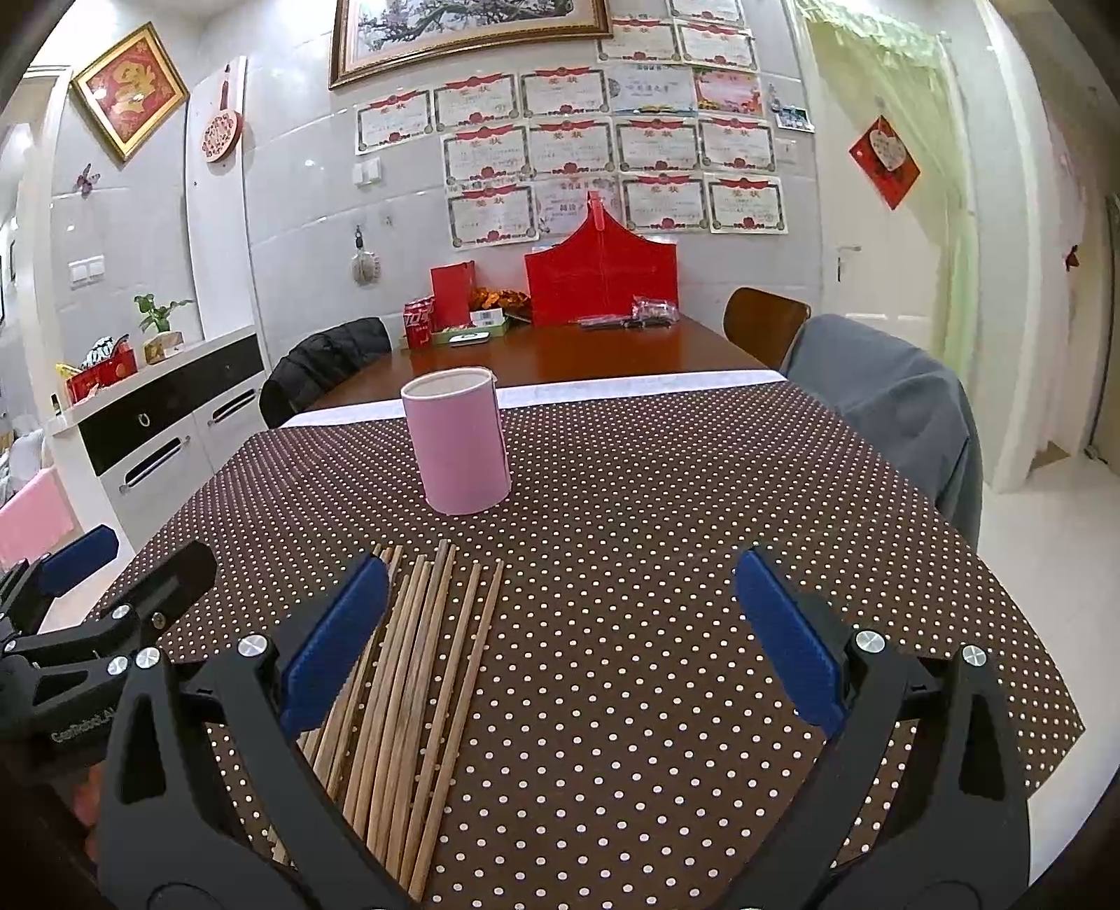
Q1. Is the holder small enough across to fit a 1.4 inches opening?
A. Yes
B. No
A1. B

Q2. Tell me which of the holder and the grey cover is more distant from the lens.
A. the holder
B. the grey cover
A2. B

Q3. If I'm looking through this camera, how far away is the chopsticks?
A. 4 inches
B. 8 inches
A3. B

